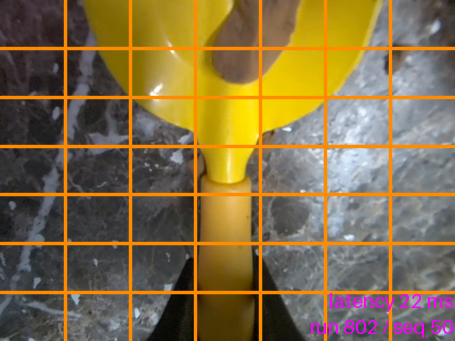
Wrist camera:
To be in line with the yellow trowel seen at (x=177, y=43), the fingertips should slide 1.3 centimeters to the left.
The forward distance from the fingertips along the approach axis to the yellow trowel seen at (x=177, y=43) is 0.9 centimeters.
